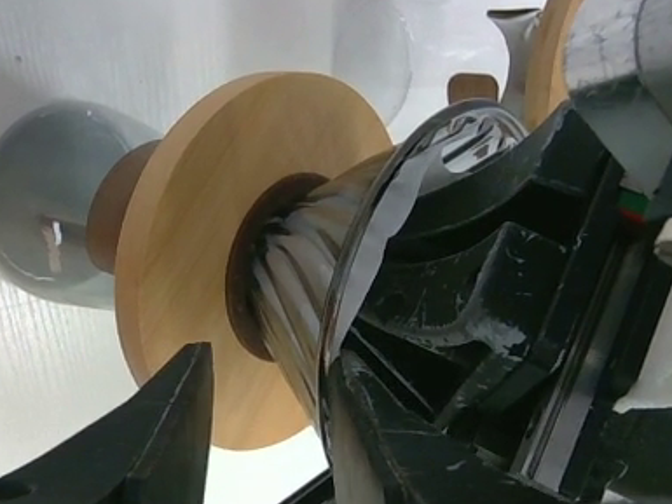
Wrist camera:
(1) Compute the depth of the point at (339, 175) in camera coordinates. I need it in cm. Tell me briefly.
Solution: I'd say 21.7cm.
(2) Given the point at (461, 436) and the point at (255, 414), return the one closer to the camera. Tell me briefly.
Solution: The closer one is the point at (461, 436).
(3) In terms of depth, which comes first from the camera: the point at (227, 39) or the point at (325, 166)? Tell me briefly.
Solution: Should be the point at (325, 166).
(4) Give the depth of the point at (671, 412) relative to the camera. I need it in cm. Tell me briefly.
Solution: Approximately 13.8cm.
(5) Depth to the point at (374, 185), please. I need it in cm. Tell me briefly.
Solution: 15.6cm from the camera.
